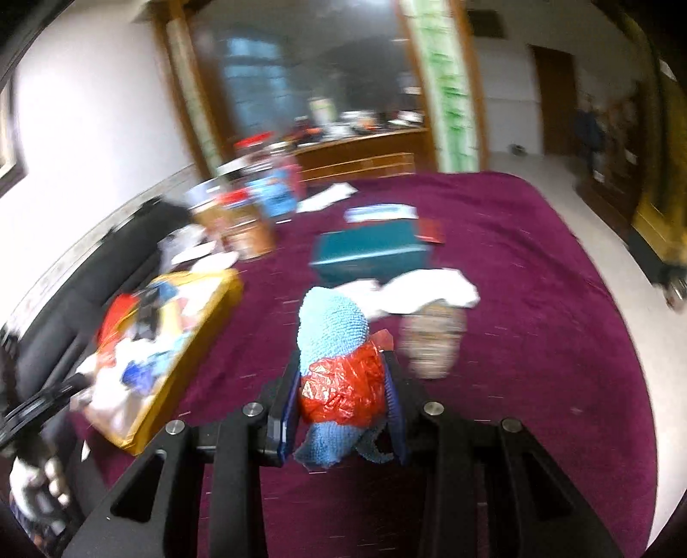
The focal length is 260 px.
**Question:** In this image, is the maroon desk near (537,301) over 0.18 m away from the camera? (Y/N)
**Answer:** Y.

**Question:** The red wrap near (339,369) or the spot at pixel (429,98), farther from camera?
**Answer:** The spot at pixel (429,98).

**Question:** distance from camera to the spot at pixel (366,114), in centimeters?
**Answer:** 110.7 cm.

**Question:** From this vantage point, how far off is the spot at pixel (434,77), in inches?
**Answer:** 35.9 in.

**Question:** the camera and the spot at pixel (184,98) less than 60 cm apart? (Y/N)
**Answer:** N.

